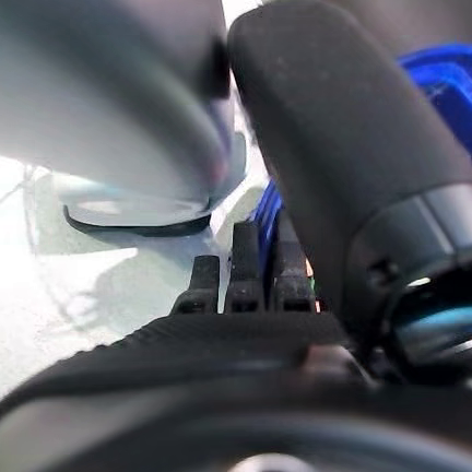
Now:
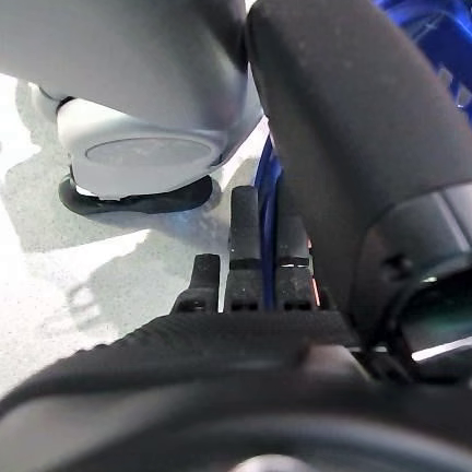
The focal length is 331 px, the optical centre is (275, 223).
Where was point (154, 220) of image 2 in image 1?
[153, 241]
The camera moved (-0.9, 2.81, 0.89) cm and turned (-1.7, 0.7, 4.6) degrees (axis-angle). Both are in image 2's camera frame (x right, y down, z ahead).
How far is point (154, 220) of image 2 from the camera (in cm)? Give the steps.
Same point in image 1: (153, 241)
Lens distortion: small
Corrected for the turn = (153, 241) rotated by (1.7, -0.7, -4.6) degrees = (150, 241)
Disparity in y = 241 − 220 = 21 px
Pixels from centre = 241 − 223 = 18 px
Depth = (focal length × move down − pixels from centre × move ahead) / disparity = (331 × 2.81 − 18 × 0.89) / 21 = (930.11 − 16.02) / 21 = 914.09 / 21 = 43.5 cm
